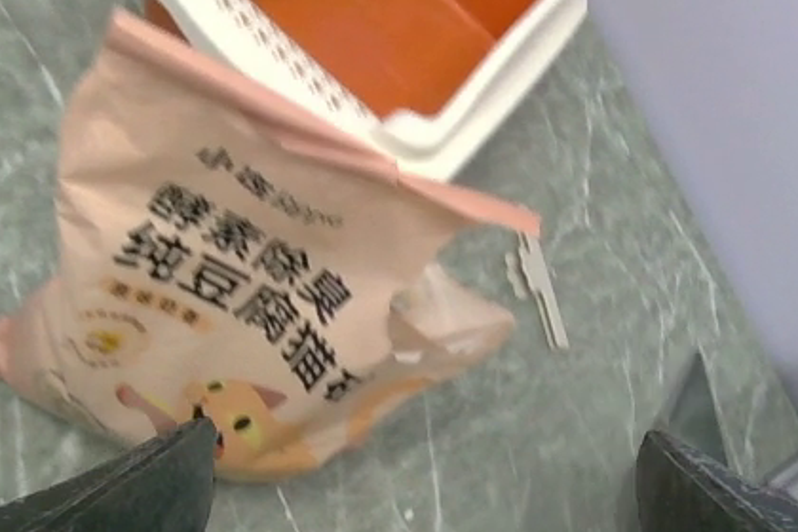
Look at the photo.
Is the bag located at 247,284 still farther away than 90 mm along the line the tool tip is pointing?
yes

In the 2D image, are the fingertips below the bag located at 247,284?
yes

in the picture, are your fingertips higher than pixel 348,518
yes

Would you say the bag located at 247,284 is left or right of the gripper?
left

